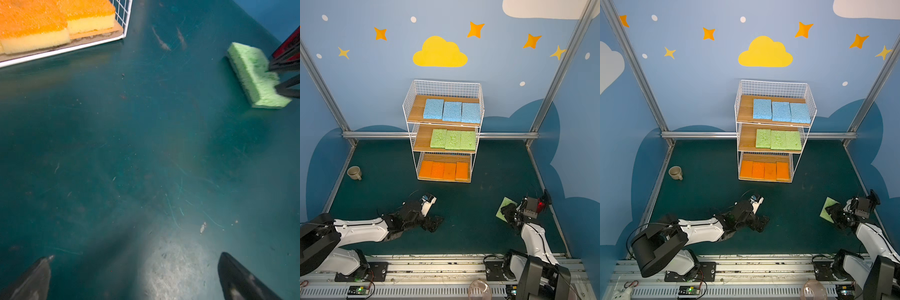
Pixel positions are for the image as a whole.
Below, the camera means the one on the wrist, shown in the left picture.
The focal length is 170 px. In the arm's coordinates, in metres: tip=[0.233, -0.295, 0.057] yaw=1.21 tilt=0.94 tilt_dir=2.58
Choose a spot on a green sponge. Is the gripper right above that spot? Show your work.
Green sponge: at (251, 70)
Where the gripper would land: (115, 261)
Error right in the picture ≈ 0.204 m
Error up in the picture ≈ 0.247 m
Picture right, in the arm's axes = (cos(yaw), sin(yaw)) = (cos(1.21), sin(1.21)) = (0.353, 0.936)
Picture up, in the arm's axes = (-sin(yaw), cos(yaw)) = (-0.936, 0.353)
Move = error right × picture right + error up × picture up = 0.204 × (0.353, 0.936) + 0.247 × (-0.936, 0.353) = (-0.159, 0.278) m
New position = tip + move = (0.233, -0.295) + (-0.159, 0.278) = (0.074, -0.017) m
Length of the move = √((-0.159)² + 0.278²) = 0.320 m
Lined up (within 0.02 m)? 0.320 ≥ 0.02, so no
